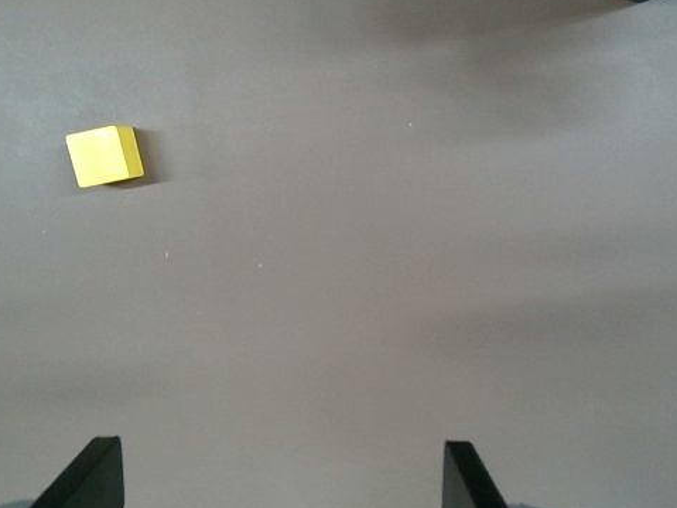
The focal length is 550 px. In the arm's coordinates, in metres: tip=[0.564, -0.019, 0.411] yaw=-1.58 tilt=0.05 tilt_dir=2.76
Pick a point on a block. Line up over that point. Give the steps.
Block: pixel (101, 157)
Where the gripper would land: (317, 248)
Gap right in the image ≈ -0.199 m
Gap up in the image ≈ 0.094 m
Image right, in the arm's axes = (cos(yaw), sin(yaw)) = (cos(-1.58), sin(-1.58)) = (-0.009, -1.000)
Image up, in the arm's axes = (-sin(yaw), cos(yaw)) = (1.000, -0.009)
Move = gap right × image right + gap up × image up = -0.199 × (-0.009, -1.000) + 0.094 × (1.000, -0.009) = (0.096, 0.198) m
Goal = tip + move = (0.564, -0.019) + (0.096, 0.198) = (0.660, 0.179) m
Distance to move = √(0.096² + 0.198²) = 0.220 m
Lined up before the move (within 0.02 m)? 0.220 ≥ 0.02, so no
